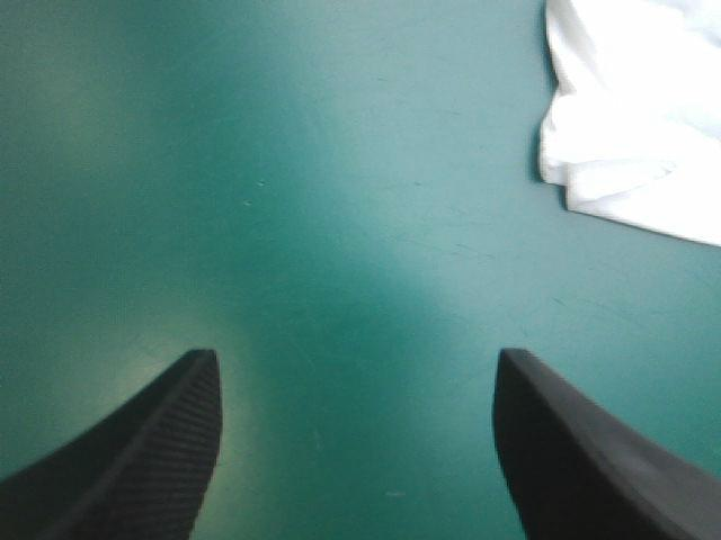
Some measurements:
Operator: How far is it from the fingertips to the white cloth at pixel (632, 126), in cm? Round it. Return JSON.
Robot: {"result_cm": 25}
